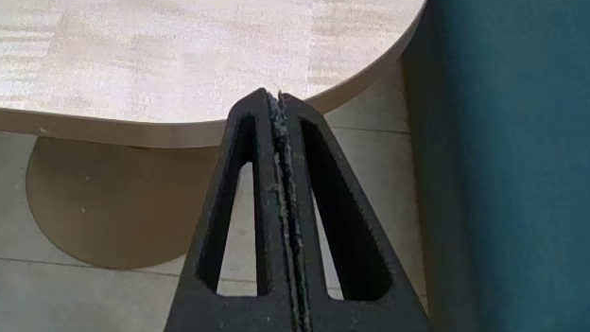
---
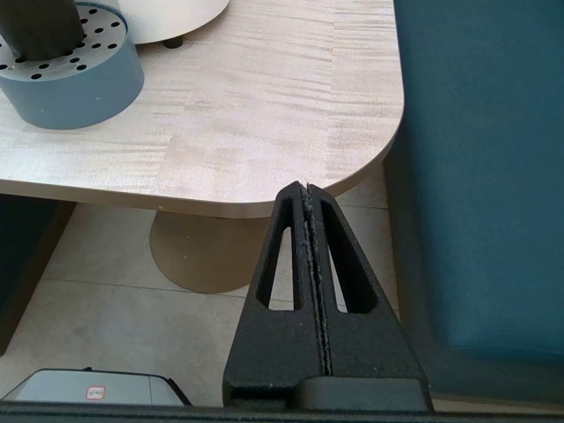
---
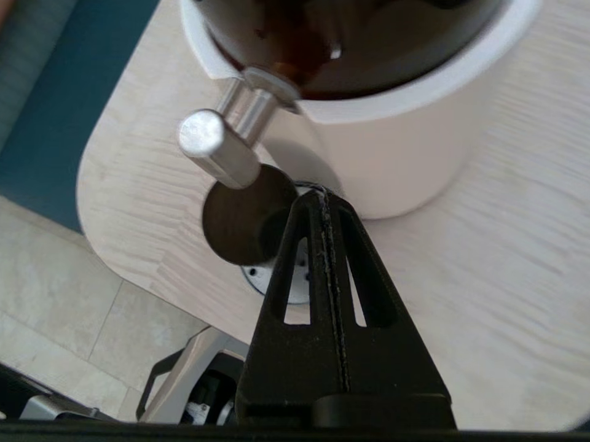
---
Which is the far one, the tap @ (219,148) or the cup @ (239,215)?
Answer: cup
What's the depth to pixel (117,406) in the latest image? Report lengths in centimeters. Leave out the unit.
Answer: 127.2
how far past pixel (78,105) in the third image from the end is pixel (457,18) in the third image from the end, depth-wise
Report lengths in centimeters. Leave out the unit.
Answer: 44.6
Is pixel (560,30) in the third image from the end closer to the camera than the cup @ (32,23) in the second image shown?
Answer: No.
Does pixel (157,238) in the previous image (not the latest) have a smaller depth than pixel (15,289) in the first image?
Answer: No.
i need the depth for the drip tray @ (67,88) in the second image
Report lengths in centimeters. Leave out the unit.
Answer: 29.2
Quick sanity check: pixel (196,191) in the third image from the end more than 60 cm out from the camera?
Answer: Yes.
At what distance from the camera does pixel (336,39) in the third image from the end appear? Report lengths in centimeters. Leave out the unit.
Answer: 31.1
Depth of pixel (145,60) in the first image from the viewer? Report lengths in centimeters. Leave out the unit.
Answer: 29.3
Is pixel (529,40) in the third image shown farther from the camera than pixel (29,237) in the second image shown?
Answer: No.
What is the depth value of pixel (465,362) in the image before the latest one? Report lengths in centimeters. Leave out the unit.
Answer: 57.3
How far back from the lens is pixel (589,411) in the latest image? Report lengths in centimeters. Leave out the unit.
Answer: 34.7
